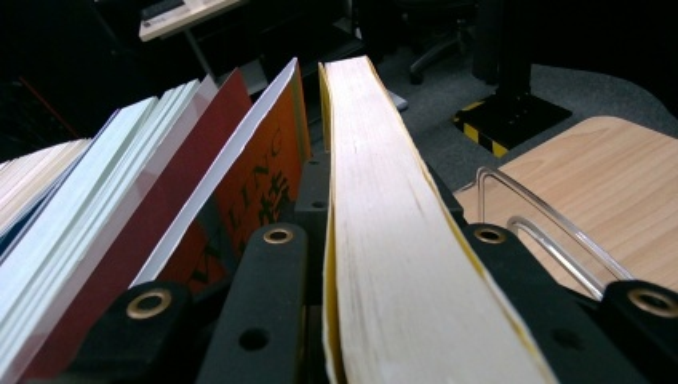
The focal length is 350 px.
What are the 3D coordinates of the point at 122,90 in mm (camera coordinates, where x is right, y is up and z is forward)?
(-839, 395, 1336)

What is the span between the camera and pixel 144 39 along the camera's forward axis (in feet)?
3.658

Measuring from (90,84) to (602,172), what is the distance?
165.2cm

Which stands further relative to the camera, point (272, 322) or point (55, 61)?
point (55, 61)

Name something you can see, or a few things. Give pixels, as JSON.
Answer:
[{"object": "clear plastic bookend", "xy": [546, 232]}, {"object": "orange-and-red book", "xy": [248, 183]}, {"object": "yellow-edged book", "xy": [384, 240]}]

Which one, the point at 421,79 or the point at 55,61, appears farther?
the point at 421,79

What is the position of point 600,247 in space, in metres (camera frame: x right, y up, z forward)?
(0.221, -0.046, 0.291)

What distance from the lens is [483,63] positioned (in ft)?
4.378

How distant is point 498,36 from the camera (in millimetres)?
1206

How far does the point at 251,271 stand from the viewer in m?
0.065

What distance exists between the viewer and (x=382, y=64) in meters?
2.178

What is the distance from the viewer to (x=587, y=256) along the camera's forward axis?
0.940ft

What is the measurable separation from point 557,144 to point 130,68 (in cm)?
137.5

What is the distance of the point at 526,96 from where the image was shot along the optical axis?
1.350 metres

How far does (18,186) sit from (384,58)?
2.295 meters

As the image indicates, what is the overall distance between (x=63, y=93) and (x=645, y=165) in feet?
6.091

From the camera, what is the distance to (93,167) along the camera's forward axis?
9.8cm

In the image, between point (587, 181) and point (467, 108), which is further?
point (467, 108)
